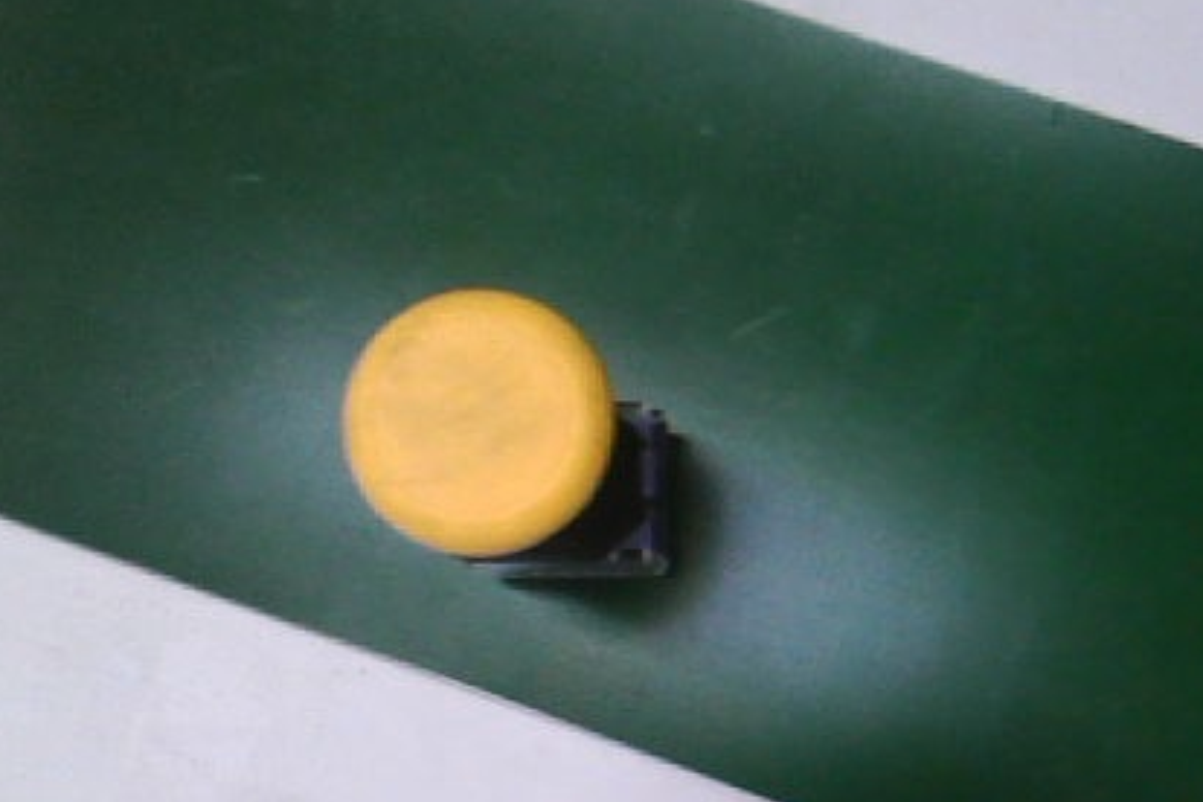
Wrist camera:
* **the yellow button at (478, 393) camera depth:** 19 cm
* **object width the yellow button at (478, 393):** 3 cm
